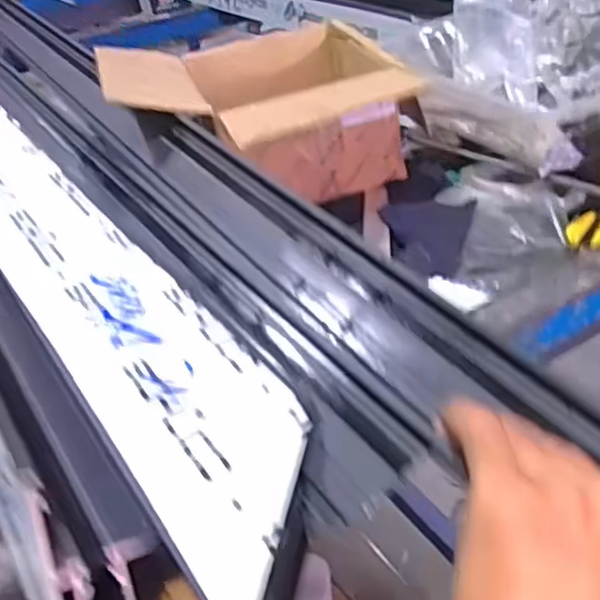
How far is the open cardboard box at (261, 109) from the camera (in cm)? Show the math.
Endpoints: (100, 48), (382, 187)
Actual size ≈ 38.0 cm
Size in pixels = √((382 − 100)² + (187 − 48)²) = 314 px
Focal length ≈ 670 px
Distance = focal length × actual size ÷ size in pixels = 670 × 38.0 ÷ 314 = 81.1 cm
